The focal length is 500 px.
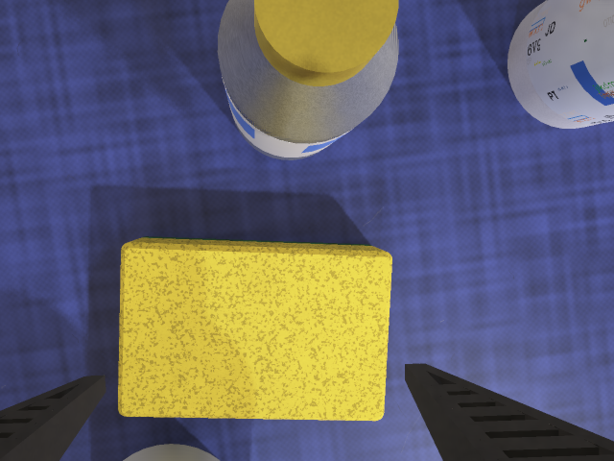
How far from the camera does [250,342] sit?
187 mm

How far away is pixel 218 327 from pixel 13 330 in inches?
3.73

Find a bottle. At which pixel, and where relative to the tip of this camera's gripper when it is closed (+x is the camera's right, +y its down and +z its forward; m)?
(305, 69), offset (0.012, -0.068, -0.015)

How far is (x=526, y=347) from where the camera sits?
0.758 feet

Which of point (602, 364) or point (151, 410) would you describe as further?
point (602, 364)

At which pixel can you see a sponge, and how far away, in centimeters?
[253,329], 18.6 centimeters

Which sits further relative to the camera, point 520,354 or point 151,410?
point 520,354

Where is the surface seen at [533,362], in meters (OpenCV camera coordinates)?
(0.102, 0.060, 0.232)

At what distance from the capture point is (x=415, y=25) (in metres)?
0.216

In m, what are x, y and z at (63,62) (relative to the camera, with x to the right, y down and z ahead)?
(-0.101, -0.069, 0.202)

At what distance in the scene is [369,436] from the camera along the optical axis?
226mm

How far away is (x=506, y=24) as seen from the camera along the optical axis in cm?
22.0

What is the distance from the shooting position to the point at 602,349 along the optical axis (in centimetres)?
23.5

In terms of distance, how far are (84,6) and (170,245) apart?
4.24 inches

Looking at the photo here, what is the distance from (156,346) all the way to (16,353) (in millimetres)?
73

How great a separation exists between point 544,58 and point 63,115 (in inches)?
7.57

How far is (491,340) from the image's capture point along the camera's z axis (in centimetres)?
22.9

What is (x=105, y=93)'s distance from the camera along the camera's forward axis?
0.204 m
